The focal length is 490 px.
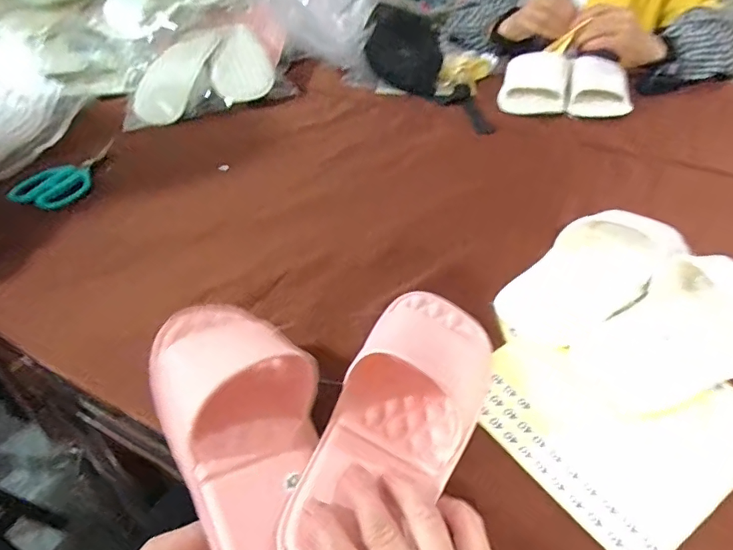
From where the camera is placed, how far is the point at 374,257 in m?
0.51

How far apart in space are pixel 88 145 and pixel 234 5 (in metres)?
0.41

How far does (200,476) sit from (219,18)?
0.83m

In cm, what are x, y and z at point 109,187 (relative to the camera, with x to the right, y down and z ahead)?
(-33.9, -11.6, 64.4)

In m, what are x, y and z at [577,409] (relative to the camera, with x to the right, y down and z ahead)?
(0.158, 0.101, 0.364)

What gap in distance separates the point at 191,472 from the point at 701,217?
1.976ft

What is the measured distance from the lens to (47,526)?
1.11m

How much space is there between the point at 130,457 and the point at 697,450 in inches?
48.83

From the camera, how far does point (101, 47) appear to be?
0.86m

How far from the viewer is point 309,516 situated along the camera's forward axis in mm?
275

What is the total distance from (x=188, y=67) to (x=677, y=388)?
2.539 ft

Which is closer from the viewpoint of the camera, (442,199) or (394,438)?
(394,438)

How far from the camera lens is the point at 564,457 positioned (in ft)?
1.10

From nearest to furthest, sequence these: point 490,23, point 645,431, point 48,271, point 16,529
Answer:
point 645,431 < point 48,271 < point 490,23 < point 16,529

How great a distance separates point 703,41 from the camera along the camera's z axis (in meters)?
0.81

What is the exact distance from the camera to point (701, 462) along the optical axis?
0.33 meters

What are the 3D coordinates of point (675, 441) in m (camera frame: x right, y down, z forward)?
(0.216, 0.117, 0.341)

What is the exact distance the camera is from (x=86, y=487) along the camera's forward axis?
1.16 meters

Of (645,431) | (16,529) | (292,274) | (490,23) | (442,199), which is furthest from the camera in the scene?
(16,529)

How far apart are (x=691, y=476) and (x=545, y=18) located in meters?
0.71

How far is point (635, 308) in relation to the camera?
42.8 cm

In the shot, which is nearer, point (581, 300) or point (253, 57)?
point (581, 300)
